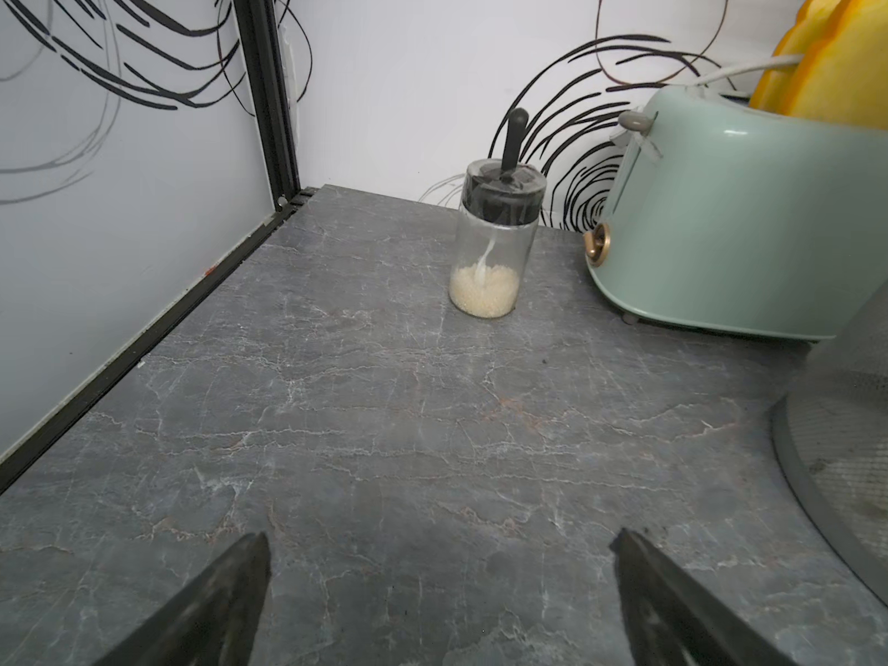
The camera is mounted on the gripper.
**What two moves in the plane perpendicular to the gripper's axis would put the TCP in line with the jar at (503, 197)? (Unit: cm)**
4.6 centimetres right, 5.2 centimetres up

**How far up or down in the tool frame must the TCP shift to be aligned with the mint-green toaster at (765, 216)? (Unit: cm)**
4.2 centimetres up

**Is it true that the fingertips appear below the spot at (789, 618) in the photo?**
No

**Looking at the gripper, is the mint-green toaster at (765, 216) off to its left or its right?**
Right

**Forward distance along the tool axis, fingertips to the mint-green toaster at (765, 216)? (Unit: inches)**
8.2 inches

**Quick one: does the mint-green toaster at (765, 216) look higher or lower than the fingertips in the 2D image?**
Higher

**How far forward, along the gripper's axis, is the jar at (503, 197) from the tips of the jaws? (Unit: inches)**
8.5 inches

